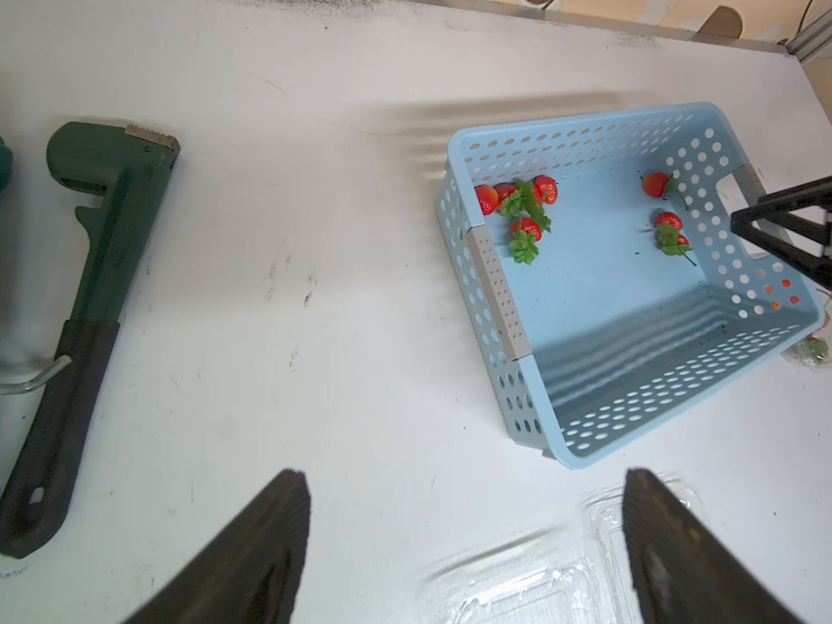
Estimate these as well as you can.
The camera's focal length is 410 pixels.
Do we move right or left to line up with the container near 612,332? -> Right, no doubt.
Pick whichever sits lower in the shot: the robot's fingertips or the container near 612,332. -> The robot's fingertips are lower in the shot.
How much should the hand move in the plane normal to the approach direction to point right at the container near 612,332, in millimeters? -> Go 129mm right and 130mm down.
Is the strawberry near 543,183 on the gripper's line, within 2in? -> nope
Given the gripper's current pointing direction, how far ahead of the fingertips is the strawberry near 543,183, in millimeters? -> Estimated 290mm.
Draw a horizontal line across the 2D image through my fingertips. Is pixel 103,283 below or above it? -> In the 2D image, pixel 103,283 is above the fingertips.
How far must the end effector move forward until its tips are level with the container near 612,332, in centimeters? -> Close to 23.1cm.
